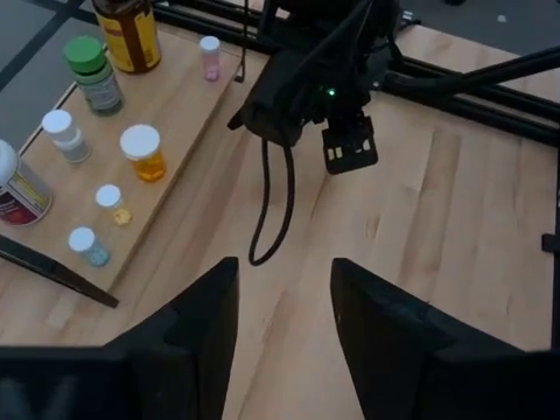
depth reading for the pink vial located at 211,57 - 20.6 in
point-to-point distance the pink vial located at 211,57–point 434,203 - 14.9 in
point 434,203 z distance from camera - 22.1 in
point 383,295 distance to camera - 3.2 in
